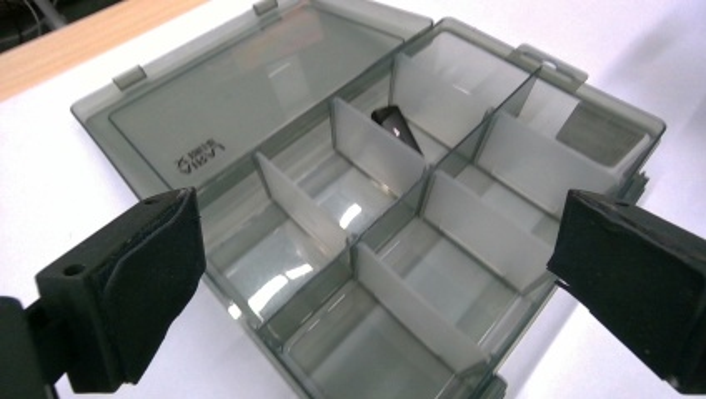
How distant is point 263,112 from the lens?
0.235m

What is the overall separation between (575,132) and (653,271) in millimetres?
163

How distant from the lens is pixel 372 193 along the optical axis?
0.201 m

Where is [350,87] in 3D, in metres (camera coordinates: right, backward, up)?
(-0.001, -0.193, 0.060)

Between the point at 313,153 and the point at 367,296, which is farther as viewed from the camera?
the point at 313,153

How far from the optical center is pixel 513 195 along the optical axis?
0.651 ft

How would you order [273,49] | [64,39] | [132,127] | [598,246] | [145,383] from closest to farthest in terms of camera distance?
1. [598,246]
2. [145,383]
3. [132,127]
4. [273,49]
5. [64,39]

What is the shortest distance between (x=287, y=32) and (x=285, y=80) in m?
0.055

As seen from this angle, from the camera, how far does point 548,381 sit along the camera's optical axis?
0.151 meters

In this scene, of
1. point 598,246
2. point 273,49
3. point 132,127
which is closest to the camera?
point 598,246

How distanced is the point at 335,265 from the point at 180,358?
0.084 m

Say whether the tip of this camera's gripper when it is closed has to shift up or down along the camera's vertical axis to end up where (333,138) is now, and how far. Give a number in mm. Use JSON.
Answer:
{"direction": "up", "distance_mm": 36}

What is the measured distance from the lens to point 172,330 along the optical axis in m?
0.165

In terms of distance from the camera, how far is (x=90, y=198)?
20.3 centimetres

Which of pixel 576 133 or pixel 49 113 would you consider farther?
pixel 49 113

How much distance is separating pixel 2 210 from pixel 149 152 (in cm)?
8.1

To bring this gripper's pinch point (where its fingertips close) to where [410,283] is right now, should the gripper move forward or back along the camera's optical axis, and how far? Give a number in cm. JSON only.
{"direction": "forward", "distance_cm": 6.2}

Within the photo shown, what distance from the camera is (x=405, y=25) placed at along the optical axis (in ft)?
0.924

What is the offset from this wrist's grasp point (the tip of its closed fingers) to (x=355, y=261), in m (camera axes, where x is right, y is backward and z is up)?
(-0.009, -0.042, -0.024)

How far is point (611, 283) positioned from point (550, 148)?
10.6cm

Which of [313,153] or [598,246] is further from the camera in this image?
[313,153]

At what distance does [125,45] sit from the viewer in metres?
0.275

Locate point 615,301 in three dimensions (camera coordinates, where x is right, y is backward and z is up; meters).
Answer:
(0.054, -0.074, -0.021)

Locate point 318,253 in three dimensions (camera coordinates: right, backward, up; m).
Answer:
(-0.017, -0.182, -0.027)

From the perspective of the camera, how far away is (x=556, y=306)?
167mm

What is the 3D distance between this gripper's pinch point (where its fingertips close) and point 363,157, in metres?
0.088

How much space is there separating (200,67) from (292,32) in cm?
7.4
